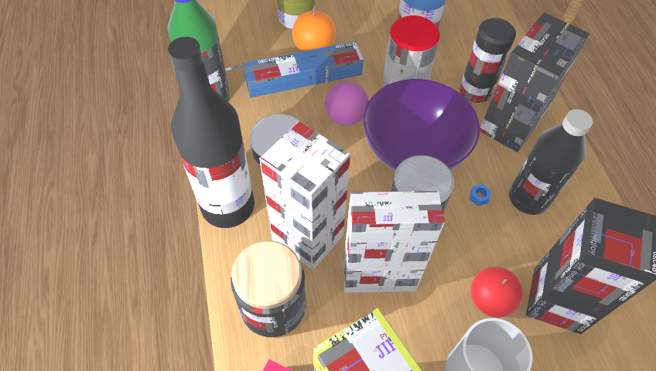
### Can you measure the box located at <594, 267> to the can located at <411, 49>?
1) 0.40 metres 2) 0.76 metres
1

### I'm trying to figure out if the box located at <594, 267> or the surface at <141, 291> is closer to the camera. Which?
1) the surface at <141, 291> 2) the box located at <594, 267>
2

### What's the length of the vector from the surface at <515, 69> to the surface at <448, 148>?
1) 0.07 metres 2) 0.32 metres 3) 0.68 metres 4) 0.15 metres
4

